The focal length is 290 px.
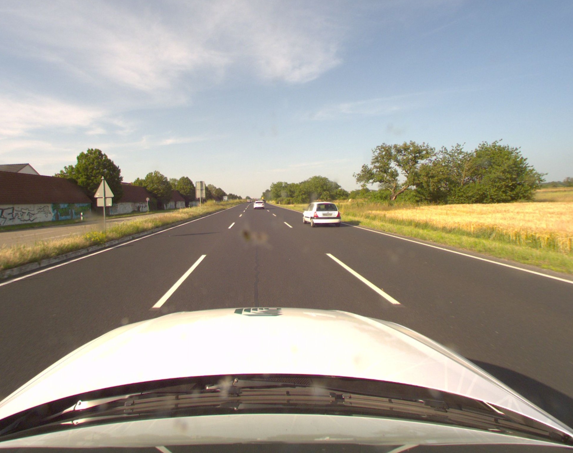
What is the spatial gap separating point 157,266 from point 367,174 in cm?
3747

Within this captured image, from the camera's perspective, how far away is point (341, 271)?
646 cm

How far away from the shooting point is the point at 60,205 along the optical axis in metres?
37.4

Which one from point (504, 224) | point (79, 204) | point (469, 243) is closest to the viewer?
point (469, 243)

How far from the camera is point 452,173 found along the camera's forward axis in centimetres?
3740

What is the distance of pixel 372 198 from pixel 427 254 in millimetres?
33796

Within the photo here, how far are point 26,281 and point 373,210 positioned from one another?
28.6 meters

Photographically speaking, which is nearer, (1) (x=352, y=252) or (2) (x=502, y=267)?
(2) (x=502, y=267)

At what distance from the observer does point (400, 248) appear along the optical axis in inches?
372

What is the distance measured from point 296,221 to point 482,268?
14.8 meters

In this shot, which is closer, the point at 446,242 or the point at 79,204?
the point at 446,242

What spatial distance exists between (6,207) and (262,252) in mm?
37000

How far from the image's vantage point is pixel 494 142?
35048mm

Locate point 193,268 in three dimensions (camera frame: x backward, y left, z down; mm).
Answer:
(-6477, 2171, 952)

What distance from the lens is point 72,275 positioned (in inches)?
229

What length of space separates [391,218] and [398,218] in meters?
0.91

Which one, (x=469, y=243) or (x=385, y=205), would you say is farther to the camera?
(x=385, y=205)

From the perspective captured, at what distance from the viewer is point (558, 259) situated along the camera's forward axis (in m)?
7.10

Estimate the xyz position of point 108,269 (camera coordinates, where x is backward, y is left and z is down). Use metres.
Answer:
(-6.39, 4.18, 0.99)

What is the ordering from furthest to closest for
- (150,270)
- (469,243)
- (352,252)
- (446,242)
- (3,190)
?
(3,190), (446,242), (469,243), (352,252), (150,270)

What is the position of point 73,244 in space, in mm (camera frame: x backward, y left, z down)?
(-8126, 6500, 552)

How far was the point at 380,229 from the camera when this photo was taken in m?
14.7

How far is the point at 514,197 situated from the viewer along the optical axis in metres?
36.1
